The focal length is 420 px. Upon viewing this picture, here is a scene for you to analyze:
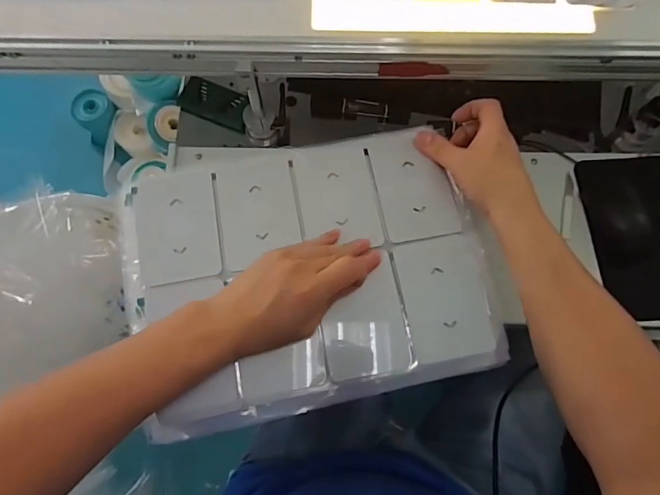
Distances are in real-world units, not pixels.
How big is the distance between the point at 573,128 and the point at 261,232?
0.476 m

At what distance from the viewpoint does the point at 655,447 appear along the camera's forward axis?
30.9cm

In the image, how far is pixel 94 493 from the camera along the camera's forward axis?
2.889ft

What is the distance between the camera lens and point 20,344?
59.0 cm

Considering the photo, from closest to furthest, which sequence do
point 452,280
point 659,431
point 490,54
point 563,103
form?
point 659,431 < point 452,280 < point 490,54 < point 563,103

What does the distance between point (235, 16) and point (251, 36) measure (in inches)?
1.13

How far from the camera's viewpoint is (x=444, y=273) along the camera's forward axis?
41.7cm

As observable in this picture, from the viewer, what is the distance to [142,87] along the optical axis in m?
1.099

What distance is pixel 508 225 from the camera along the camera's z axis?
0.398m

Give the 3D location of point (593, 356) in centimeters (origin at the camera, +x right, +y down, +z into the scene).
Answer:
(21.5, 8.9, 34.4)

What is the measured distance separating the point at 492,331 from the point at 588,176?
0.292 meters

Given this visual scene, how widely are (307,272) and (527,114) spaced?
42.7 cm

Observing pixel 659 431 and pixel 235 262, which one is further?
pixel 235 262

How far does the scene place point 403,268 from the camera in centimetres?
41.8

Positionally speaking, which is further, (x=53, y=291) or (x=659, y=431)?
(x=53, y=291)

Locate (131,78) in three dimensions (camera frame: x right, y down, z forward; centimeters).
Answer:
(-52.0, -44.3, 110.6)

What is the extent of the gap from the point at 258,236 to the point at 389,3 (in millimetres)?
290

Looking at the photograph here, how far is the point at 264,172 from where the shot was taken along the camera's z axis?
44.9 cm

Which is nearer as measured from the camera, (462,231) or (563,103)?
(462,231)

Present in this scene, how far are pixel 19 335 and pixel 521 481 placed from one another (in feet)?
2.260

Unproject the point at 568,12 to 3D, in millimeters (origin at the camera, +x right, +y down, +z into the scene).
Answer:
(256, -252, 454)

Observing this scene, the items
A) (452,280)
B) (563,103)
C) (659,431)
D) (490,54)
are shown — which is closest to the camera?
(659,431)

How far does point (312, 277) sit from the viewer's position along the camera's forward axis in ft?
1.154
